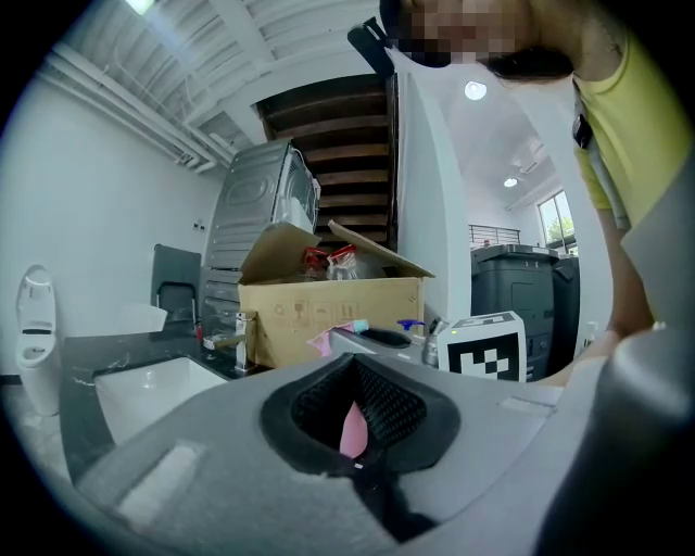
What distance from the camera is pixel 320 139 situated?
1.32 m

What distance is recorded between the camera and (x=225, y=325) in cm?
75.1

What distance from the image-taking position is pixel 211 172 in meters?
1.74

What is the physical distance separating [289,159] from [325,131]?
782 mm

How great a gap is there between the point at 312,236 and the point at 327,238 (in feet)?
5.05

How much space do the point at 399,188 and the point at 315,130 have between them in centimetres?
112.2

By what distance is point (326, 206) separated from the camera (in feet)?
6.07

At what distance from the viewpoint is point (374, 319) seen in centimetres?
34.8

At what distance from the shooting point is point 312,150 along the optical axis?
145.2 centimetres

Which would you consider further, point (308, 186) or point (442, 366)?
point (308, 186)

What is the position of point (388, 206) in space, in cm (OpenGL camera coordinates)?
(43.1, 77.1, -173.1)

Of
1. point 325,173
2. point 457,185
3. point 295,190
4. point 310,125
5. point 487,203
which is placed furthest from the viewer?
point 487,203

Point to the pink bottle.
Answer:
(353, 427)

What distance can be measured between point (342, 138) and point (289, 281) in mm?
1487

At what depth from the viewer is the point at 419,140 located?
81.0cm

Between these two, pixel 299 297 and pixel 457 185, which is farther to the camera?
pixel 457 185

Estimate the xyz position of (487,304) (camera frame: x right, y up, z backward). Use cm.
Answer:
(64.0, -13.6, -62.9)

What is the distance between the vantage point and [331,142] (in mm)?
1363
